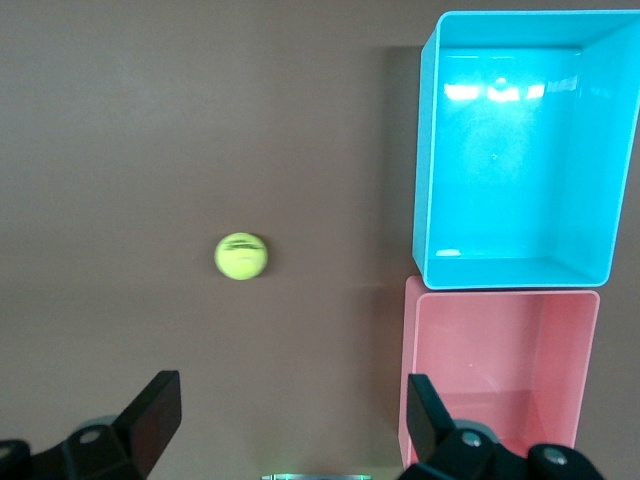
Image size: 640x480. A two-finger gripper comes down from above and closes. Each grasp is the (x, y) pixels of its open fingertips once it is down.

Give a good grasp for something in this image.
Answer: [[216, 237], [268, 271]]

